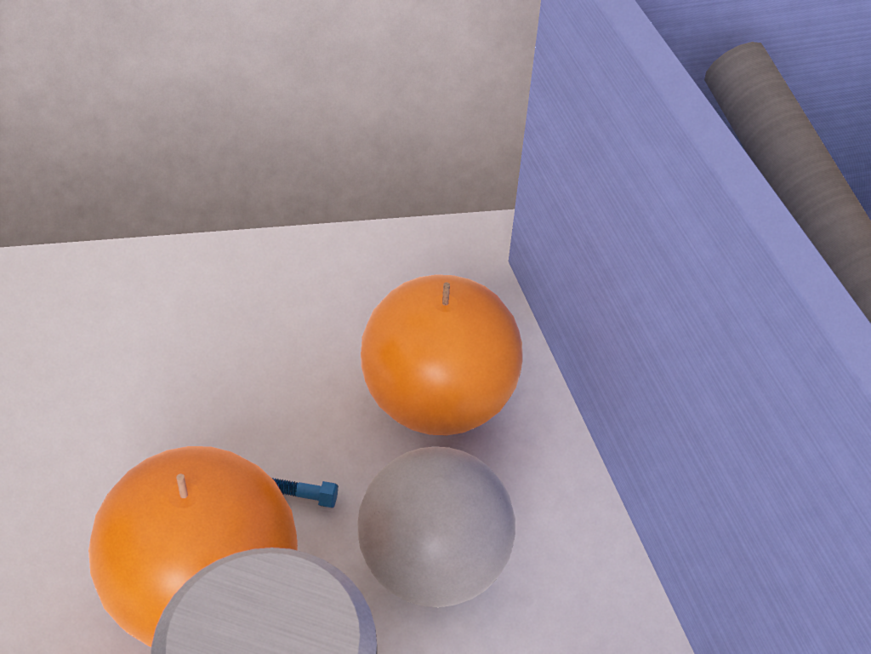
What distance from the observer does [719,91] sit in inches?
17.10

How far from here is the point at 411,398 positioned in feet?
1.46

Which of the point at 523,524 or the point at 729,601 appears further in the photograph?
the point at 523,524

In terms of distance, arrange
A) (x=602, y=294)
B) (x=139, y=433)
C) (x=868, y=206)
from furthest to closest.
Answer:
(x=868, y=206), (x=139, y=433), (x=602, y=294)

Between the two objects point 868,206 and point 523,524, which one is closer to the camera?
point 523,524

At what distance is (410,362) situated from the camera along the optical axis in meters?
0.44

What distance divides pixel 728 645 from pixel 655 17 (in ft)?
0.78

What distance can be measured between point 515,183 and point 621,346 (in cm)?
45.6

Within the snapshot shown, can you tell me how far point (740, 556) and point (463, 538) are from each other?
90 millimetres

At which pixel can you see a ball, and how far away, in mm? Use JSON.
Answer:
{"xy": [436, 526], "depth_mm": 390}

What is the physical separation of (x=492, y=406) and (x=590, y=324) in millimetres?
51

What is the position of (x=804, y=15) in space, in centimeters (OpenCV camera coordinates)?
(15.1, -12.7, 47.5)

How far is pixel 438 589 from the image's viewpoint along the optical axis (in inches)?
15.58

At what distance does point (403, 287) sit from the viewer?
0.46 metres

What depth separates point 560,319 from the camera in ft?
1.62

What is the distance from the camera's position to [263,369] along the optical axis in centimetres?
50.0

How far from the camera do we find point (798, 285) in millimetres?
307

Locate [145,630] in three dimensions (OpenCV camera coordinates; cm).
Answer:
(-9.4, 9.9, 37.8)
